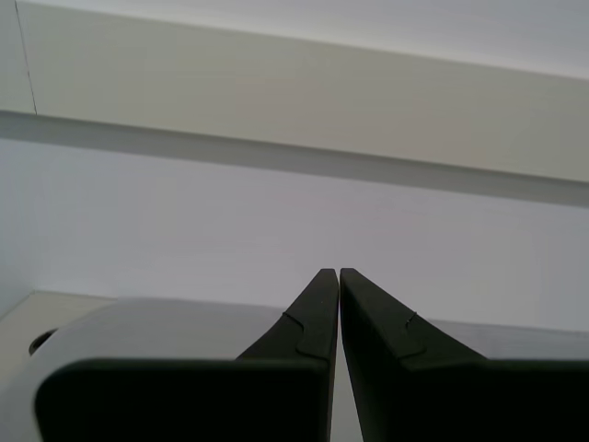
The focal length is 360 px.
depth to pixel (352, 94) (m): 0.44
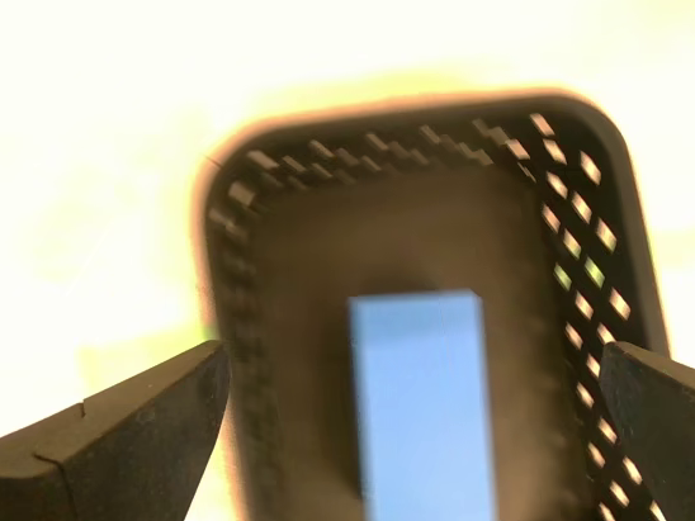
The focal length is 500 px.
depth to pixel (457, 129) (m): 0.17
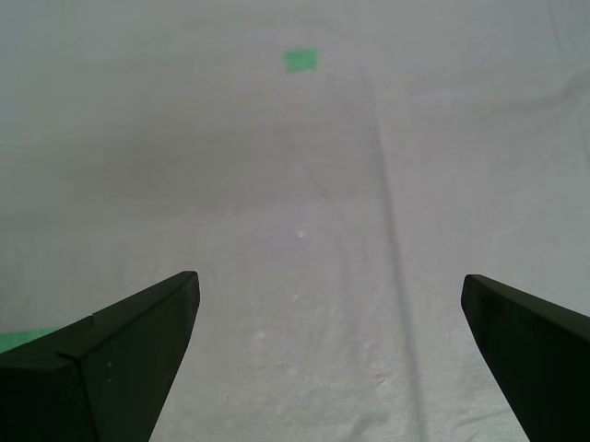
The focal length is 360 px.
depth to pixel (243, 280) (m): 0.26
